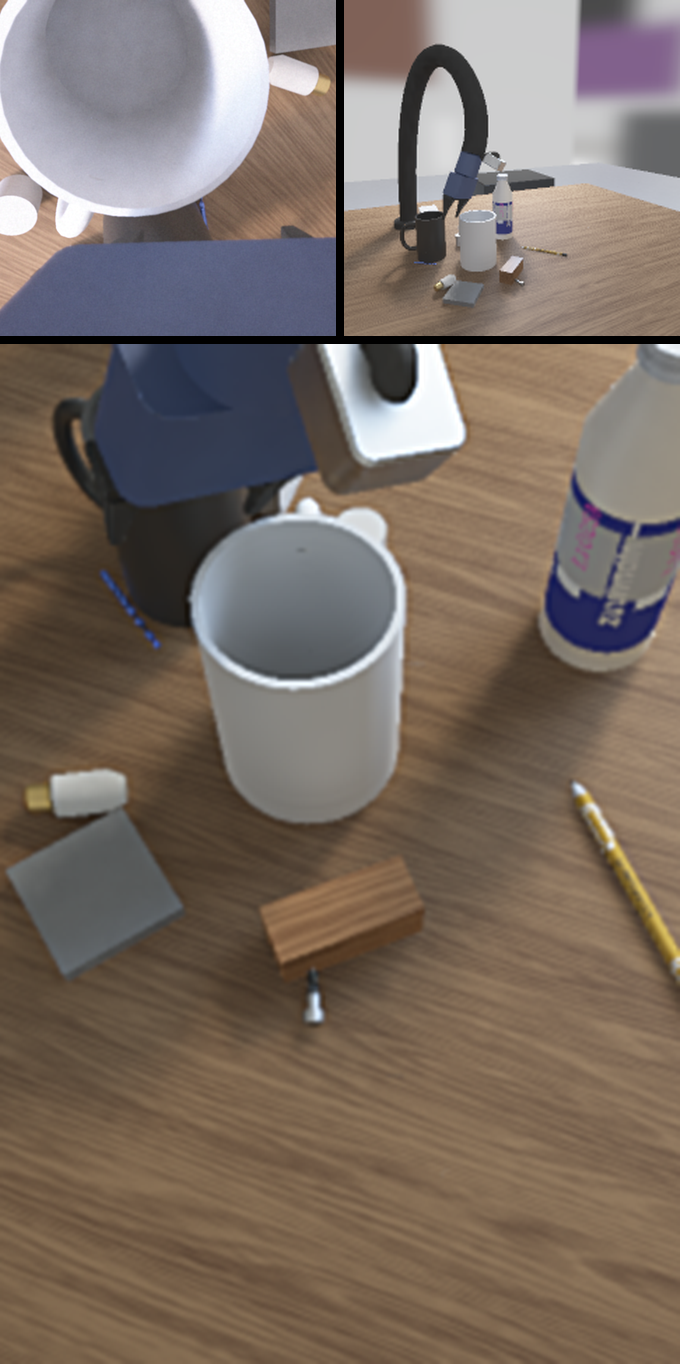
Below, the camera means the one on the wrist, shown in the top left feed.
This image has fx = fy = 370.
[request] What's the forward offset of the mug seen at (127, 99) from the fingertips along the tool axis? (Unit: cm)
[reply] approx. 8.3 centimeters
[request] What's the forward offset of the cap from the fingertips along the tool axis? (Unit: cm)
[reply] approx. 5.8 centimeters
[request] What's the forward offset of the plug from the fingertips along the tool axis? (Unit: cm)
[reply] approx. 9.3 centimeters
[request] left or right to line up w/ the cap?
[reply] left
